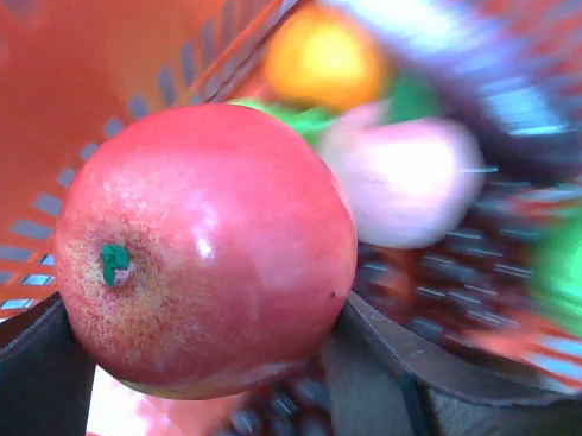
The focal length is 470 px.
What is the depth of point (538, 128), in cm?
21.5
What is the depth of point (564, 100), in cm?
21.4
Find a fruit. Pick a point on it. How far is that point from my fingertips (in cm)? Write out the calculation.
Where the fingertips would meet: pixel (216, 287), depth: about 14.9 cm
Fruit: pixel (206, 244), depth: about 9.6 cm
Forward = object depth - fingertip depth = 9.6 - 14.9 = -5.3 cm
Right of the fingertips: about 0.0 cm
Down from the fingertips: about -1.5 cm
Total distance = sqrt(forward^2 + right^2 + down^2) = sqrt((-5.3)^2 + 0.0^2 + (-1.5)^2) = 5.5 cm
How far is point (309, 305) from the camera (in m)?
0.106
